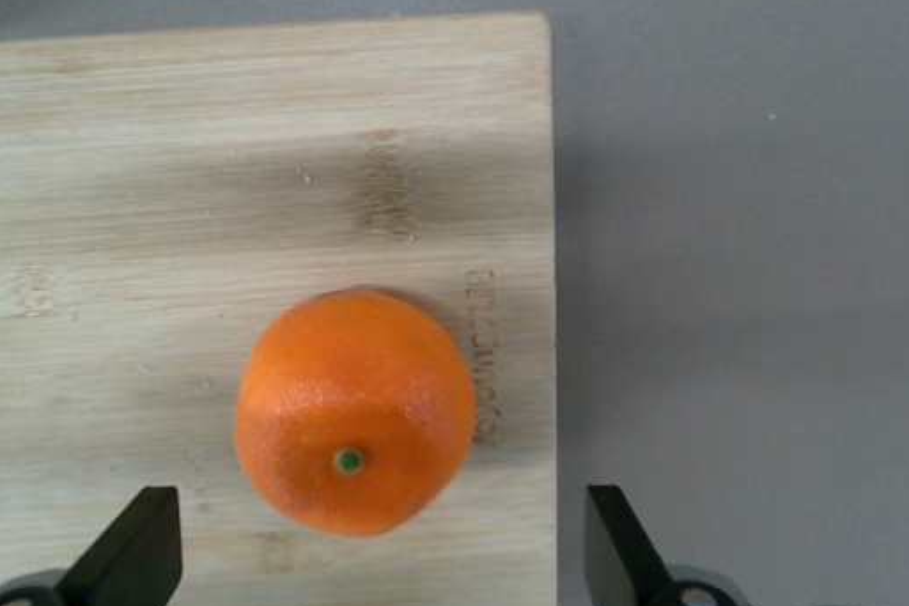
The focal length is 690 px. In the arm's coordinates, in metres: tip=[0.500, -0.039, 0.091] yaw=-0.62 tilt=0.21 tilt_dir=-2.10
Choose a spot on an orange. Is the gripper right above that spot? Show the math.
Orange: pixel (357, 403)
Where the gripper would land: (388, 437)
Gap right in the image ≈ -0.008 m
Gap up in the image ≈ 0.010 m
Image right, in the arm's axes = (cos(yaw), sin(yaw)) = (cos(-0.62), sin(-0.62)) = (0.814, -0.581)
Image up, in the arm's axes = (-sin(yaw), cos(yaw)) = (0.581, 0.814)
Move = gap right × image right + gap up × image up = -0.008 × (0.814, -0.581) + 0.010 × (0.581, 0.814) = (-0.001, 0.013) m
New position = tip + move = (0.500, -0.039) + (-0.001, 0.013) = (0.499, -0.026) m
Length of the move = √((-0.001)² + 0.013²) = 0.013 m
Lined up (within 0.02 m)? 0.013 < 0.02, so yes
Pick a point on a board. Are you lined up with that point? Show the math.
Board: pixel (93, 215)
Where the gripper would land: (388, 437)
Gap right in the image ≈ -0.099 m
Gap up in the image ≈ 0.051 m
Image right, in the arm's axes = (cos(yaw), sin(yaw)) = (cos(-0.62), sin(-0.62)) = (0.814, -0.581)
Image up, in the arm's axes = (-sin(yaw), cos(yaw)) = (0.581, 0.814)
Move = gap right × image right + gap up × image up = -0.099 × (0.814, -0.581) + 0.051 × (0.581, 0.814) = (-0.051, 0.099) m
New position = tip + move = (0.500, -0.039) + (-0.051, 0.099) = (0.449, 0.060) m
Length of the move = √((-0.051)² + 0.099²) = 0.111 m
Lined up (within 0.02 m)? 0.111 ≥ 0.02, so no
